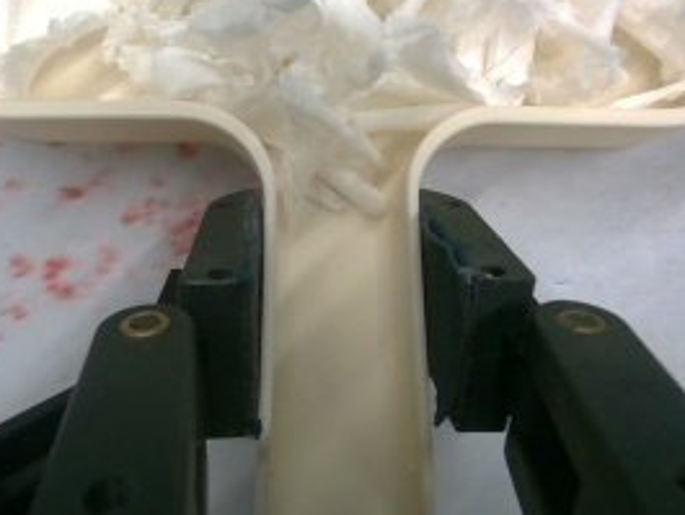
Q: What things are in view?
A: A cream scoop-like item, crumpled white scraps, dark gripper jaws and a white surface with red marks.
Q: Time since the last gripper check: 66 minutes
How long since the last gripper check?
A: 66 minutes
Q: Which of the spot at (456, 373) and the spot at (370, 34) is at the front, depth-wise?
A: Should be the spot at (456, 373).
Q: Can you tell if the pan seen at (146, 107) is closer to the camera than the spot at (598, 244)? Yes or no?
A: yes
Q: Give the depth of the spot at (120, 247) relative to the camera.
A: Estimated at 0.11m.
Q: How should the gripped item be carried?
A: Keep it level and move slowly so nothing spills out.
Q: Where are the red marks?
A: They are on the white surface, to the left of the cream handle.
